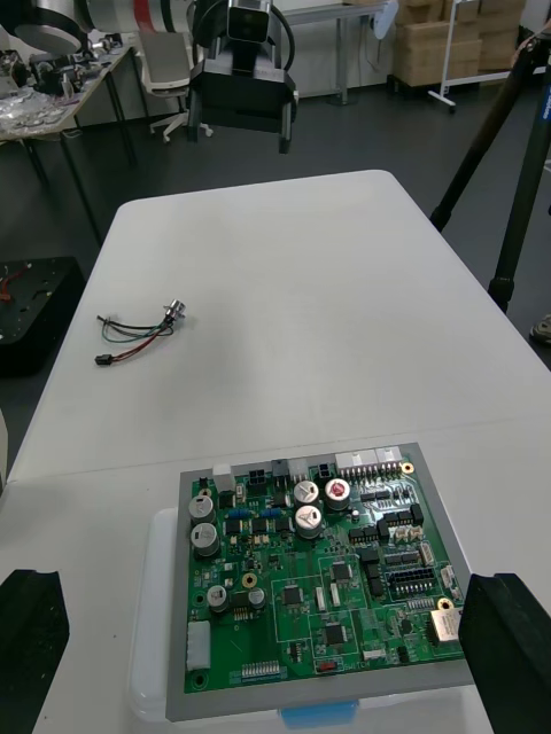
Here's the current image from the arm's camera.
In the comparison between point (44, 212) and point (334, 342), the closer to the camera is point (334, 342).
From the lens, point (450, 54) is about 166.3 inches away.
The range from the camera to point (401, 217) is 39.2 inches.
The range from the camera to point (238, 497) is 13.5 inches.
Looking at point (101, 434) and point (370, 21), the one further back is point (370, 21).
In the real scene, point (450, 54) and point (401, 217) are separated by 173.6 inches, point to point.
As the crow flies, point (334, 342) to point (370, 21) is 205.4 inches.
